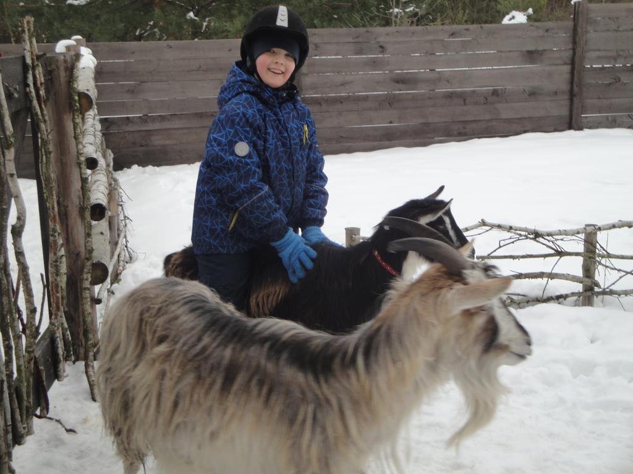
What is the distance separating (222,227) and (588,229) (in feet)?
9.67

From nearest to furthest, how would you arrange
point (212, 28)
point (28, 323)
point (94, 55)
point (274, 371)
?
1. point (274, 371)
2. point (28, 323)
3. point (94, 55)
4. point (212, 28)

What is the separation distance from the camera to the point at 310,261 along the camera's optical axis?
10.0 feet

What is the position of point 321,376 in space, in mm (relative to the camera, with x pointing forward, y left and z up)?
(1988, -18, -473)

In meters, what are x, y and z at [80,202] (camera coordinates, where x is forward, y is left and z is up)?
(3.72, 1.49, 0.22)

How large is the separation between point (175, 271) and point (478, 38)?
8.09m

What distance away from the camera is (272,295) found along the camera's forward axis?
314 cm

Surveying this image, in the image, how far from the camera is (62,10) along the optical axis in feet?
36.6

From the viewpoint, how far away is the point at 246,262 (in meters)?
3.12

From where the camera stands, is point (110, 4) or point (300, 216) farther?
point (110, 4)

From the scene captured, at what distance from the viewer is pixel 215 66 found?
9.09 m

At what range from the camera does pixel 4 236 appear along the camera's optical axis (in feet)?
7.79

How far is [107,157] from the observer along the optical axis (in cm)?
715

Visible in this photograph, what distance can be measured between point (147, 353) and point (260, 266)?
1.01m

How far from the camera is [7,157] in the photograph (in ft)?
8.09

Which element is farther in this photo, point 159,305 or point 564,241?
point 564,241

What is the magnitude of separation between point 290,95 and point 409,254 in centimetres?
105

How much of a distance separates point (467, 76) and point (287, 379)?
8.83 metres

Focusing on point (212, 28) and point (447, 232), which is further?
point (212, 28)

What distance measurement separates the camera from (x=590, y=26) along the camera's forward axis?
32.9ft

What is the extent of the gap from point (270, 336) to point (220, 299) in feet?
2.25

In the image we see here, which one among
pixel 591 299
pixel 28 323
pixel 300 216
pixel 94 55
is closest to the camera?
pixel 28 323

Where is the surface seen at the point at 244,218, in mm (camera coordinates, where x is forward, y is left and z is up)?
(2934, 359, 94)
